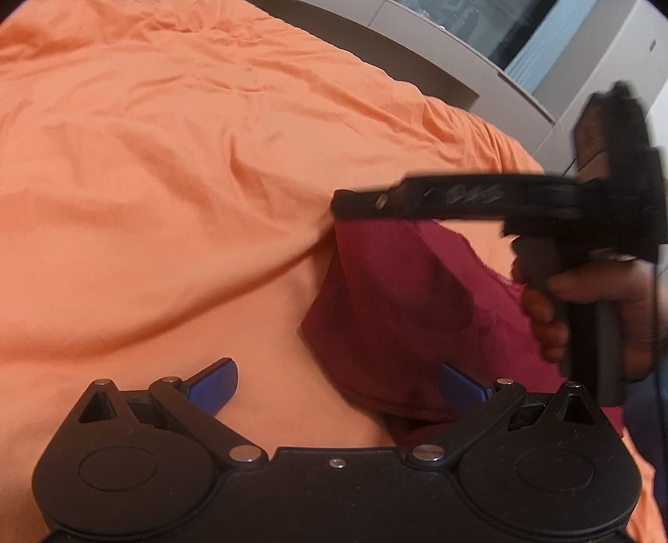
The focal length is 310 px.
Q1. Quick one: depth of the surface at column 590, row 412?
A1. 6.7 cm

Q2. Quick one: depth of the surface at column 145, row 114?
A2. 24.4 cm

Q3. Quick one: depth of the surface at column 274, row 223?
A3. 23.9 cm

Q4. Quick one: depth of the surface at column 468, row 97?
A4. 131.0 cm

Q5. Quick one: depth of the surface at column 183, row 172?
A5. 21.9 cm

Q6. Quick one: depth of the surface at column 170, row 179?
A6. 21.2 cm

